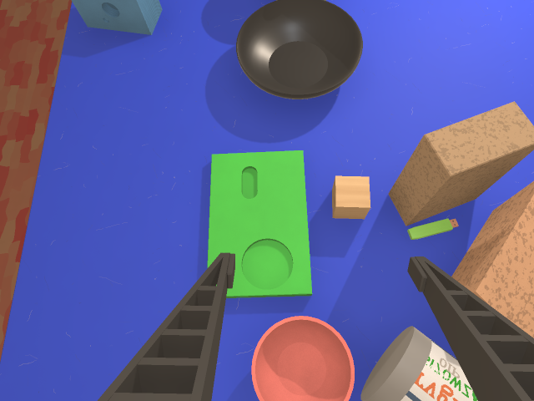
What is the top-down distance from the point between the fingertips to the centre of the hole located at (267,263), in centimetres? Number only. 5.6
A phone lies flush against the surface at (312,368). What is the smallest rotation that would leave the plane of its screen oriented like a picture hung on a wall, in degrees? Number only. 90
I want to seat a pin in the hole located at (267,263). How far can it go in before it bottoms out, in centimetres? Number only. 0.5
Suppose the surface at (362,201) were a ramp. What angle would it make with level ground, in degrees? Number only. 0
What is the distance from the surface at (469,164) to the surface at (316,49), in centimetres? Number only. 25.6
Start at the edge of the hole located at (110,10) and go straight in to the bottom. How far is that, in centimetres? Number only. 1.2
